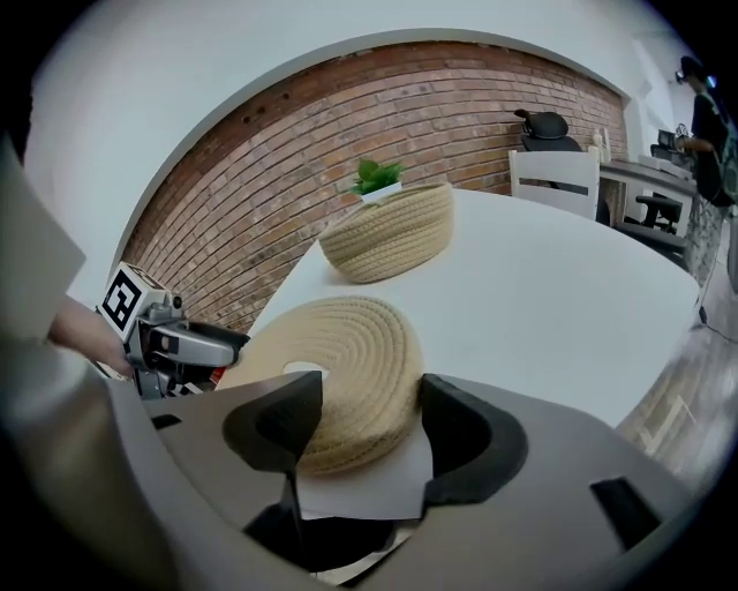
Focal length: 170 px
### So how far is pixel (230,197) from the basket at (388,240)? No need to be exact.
approx. 891 millimeters

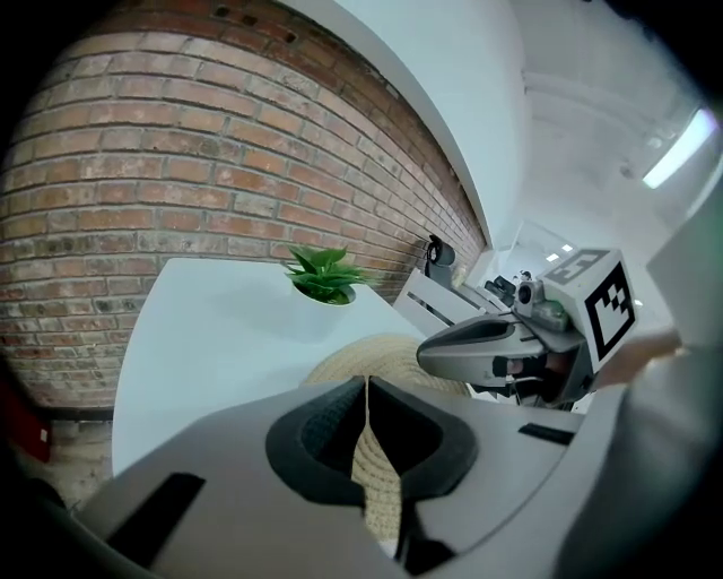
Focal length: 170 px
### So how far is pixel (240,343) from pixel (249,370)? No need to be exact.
approx. 53 millimeters

